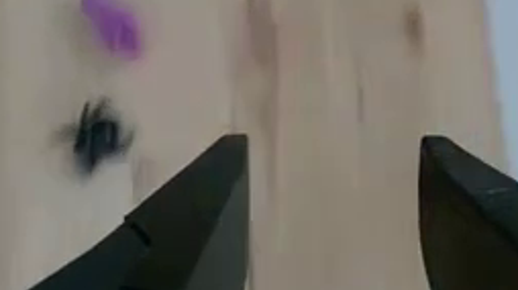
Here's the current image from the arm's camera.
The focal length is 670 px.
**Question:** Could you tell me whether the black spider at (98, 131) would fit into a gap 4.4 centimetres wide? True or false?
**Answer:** true

